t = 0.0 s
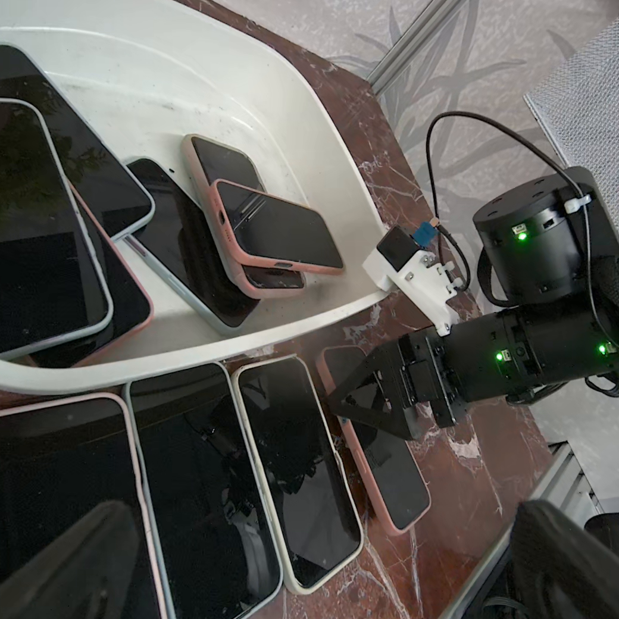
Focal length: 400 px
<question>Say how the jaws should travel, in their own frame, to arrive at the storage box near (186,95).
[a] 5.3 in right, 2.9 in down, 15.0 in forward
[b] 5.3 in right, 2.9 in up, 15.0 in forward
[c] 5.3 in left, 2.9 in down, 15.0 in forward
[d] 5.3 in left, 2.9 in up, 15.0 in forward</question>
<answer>d</answer>
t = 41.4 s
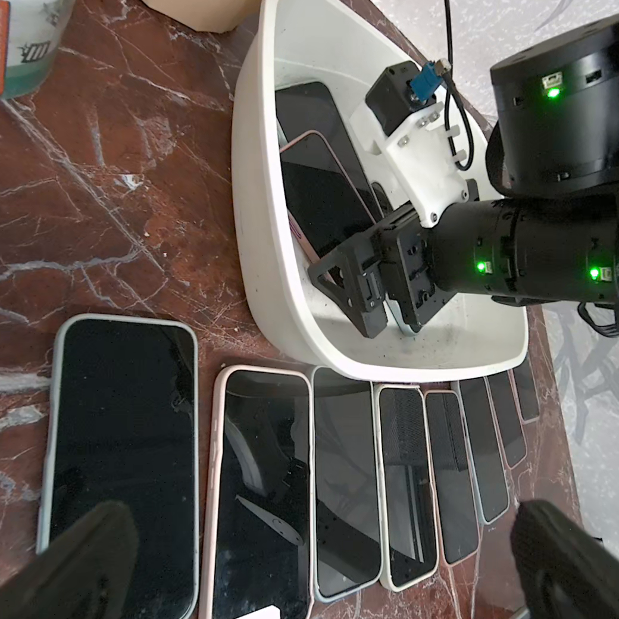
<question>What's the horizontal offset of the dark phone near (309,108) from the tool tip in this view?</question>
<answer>0.4 in left</answer>
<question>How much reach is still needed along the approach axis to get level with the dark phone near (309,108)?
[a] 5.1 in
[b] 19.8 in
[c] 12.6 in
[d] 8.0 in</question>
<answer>c</answer>
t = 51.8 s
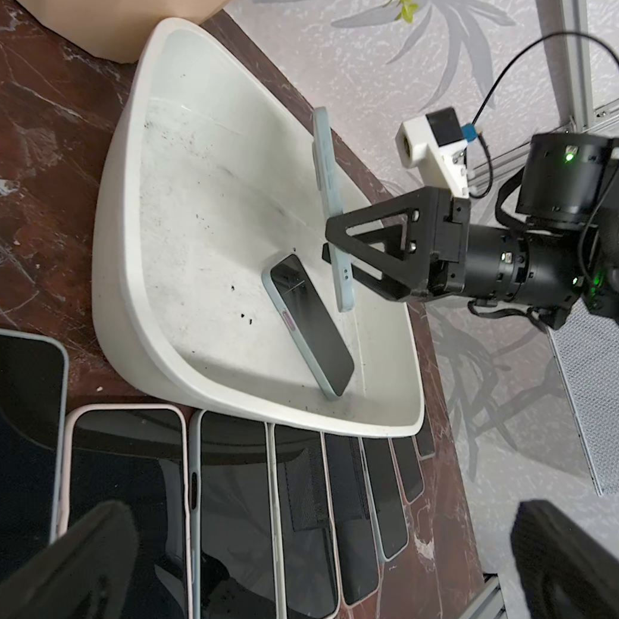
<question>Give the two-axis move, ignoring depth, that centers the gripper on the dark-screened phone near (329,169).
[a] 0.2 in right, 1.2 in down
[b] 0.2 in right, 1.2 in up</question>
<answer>b</answer>
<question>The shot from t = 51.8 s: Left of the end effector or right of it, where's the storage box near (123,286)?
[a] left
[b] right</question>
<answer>a</answer>
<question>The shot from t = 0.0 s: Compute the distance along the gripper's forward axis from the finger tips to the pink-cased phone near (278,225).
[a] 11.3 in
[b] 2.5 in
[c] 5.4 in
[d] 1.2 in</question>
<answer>a</answer>
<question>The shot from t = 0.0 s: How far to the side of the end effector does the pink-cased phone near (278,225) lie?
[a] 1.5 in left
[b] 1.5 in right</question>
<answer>a</answer>
